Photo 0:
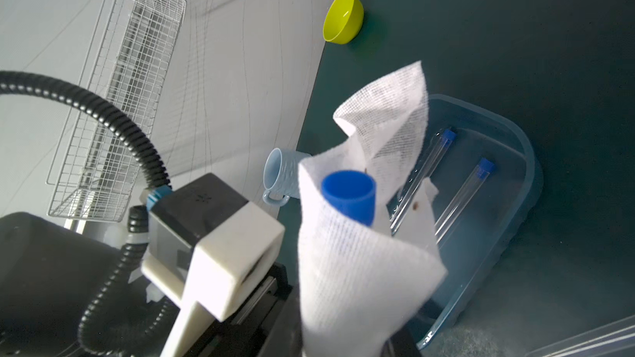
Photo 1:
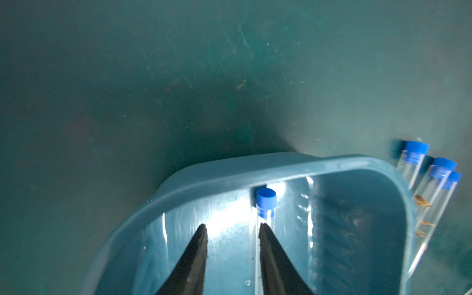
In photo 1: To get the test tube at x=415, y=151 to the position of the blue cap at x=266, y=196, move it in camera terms 158 mm to the left, 29 mm down and 42 mm back.
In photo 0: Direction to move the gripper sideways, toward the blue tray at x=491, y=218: right.
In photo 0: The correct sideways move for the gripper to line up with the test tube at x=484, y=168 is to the right.
